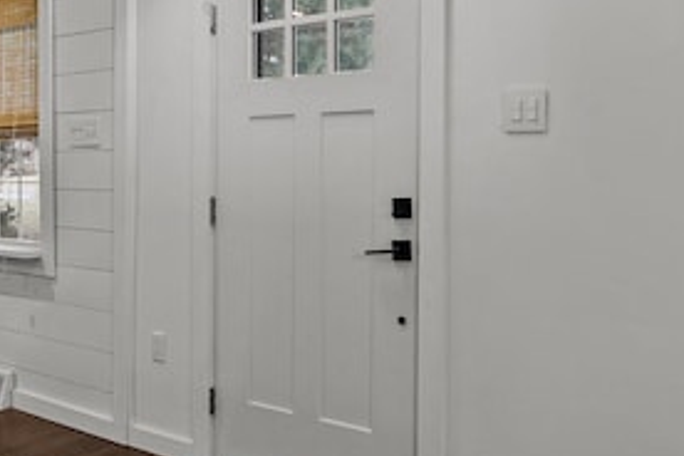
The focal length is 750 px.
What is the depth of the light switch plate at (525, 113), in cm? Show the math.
Endpoints: (501, 111), (549, 111)
Physical size ≈ 14.8 cm
Size in pixels = 549 - 501 = 48 px
Distance = focal length · physical size / size in pixels = 750 · 14.8 / 48 = 231.2 cm
